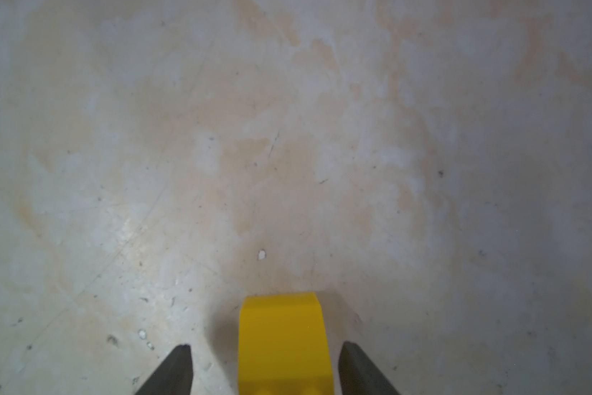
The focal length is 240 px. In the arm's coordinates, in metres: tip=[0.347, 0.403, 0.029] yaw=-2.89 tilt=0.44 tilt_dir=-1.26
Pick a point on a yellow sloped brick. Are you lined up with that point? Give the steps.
Yellow sloped brick: at (284, 341)
Where the gripper would land: (269, 346)
Offset right in the picture ≈ 0.006 m
Offset up in the picture ≈ 0.008 m
Picture right, in the arm's axes = (cos(yaw), sin(yaw)) = (cos(-2.89), sin(-2.89)) = (-0.969, -0.249)
Picture up, in the arm's axes = (-sin(yaw), cos(yaw)) = (0.249, -0.969)
Move = offset right × picture right + offset up × picture up = 0.006 × (-0.969, -0.249) + 0.008 × (0.249, -0.969) = (-0.004, -0.009) m
Target = tip + move = (0.347, 0.403) + (-0.004, -0.009) = (0.343, 0.394) m
Distance to move = √((-0.004)² + (-0.009)²) = 0.010 m
Lined up (within 0.02 m)? 0.010 < 0.02, so yes
